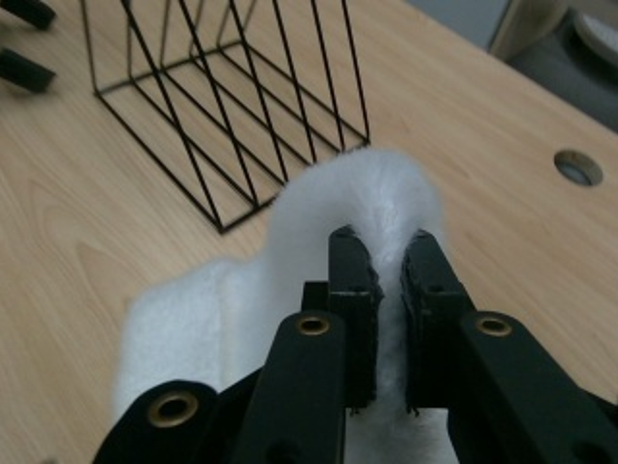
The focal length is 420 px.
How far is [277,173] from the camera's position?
0.349 m

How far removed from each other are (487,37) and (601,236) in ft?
4.251

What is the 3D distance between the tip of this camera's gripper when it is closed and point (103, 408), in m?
0.207

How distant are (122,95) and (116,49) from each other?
0.232 feet

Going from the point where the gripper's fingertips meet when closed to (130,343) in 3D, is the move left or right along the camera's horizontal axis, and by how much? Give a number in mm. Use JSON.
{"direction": "left", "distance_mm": 123}

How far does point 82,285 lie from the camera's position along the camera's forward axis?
0.283 metres

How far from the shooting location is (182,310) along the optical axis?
26.7cm

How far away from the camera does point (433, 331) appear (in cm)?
7.6

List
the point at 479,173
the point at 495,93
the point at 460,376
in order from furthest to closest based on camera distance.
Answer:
the point at 495,93 > the point at 479,173 > the point at 460,376

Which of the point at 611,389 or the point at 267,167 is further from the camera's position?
the point at 267,167

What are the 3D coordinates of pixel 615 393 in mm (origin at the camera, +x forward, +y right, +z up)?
(262, 204, -108)

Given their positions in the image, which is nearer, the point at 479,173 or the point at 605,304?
the point at 605,304

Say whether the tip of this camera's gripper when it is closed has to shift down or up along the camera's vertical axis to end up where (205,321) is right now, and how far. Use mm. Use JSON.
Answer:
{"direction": "down", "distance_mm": 49}

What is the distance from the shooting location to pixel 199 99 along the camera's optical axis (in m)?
0.392

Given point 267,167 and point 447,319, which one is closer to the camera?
point 447,319

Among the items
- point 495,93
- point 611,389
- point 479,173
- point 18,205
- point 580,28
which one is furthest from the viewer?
point 580,28

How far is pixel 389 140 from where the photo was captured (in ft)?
1.257

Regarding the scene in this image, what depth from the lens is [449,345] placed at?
0.076 metres

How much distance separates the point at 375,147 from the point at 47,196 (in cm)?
26.1

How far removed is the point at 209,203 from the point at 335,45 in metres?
0.268

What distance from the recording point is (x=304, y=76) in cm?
42.4

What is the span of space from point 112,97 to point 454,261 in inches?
12.83

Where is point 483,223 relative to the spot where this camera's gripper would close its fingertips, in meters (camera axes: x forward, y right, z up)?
(0.224, 0.126, 0.014)

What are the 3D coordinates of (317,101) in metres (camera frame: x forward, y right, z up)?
(0.400, 0.009, 0.124)

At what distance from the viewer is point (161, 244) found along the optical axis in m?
0.303

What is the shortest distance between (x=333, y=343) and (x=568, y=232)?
13.66 inches

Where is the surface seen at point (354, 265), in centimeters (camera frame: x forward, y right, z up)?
(8.8, 1.0, -0.7)
